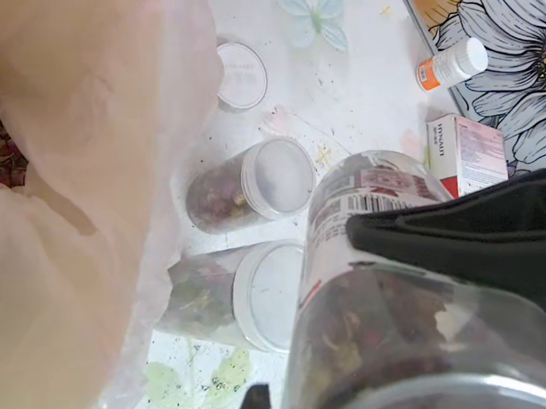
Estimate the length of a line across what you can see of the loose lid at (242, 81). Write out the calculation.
Real span ≈ 6.4 cm
Edges: (242, 43), (243, 110)
Span in pixels = √((243 − 242)² + (110 − 43)²) = 67 px
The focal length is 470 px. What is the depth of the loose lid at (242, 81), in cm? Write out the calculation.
Depth = focal length × real span ÷ span in pixels = 470 × 6.4 ÷ 67 = 44.9 cm
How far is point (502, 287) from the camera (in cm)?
11.0
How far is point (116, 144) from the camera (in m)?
0.142
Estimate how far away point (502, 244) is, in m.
0.112
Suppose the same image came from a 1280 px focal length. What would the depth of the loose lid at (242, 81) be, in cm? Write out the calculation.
Depth = focal length × real span ÷ span in pixels = 1280 × 6.4 ÷ 67 = 122.3 cm
